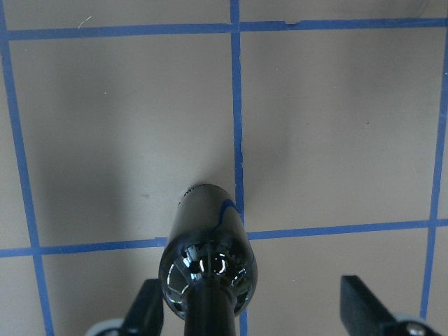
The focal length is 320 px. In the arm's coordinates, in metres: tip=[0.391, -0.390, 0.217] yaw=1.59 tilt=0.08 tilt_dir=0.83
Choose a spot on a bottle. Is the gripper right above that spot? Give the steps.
Bottle: at (208, 276)
Spot straight below the gripper: (234, 227)
Error right in the image ≈ -0.020 m
Error up in the image ≈ -0.019 m
Image right, in the arm's axes = (cos(yaw), sin(yaw)) = (cos(1.59), sin(1.59)) = (-0.019, 1.000)
Image up, in the arm's axes = (-sin(yaw), cos(yaw)) = (-1.000, -0.019)
Move = error right × image right + error up × image up = -0.020 × (-0.019, 1.000) + (-0.019) × (-1.000, -0.019) = (0.019, -0.020) m
Goal = tip + move = (0.391, -0.390) + (0.019, -0.020) = (0.410, -0.410) m
Distance to move = √(0.019² + (-0.020)²) = 0.028 m
Lined up (within 0.02 m)? 0.028 ≥ 0.02, so no
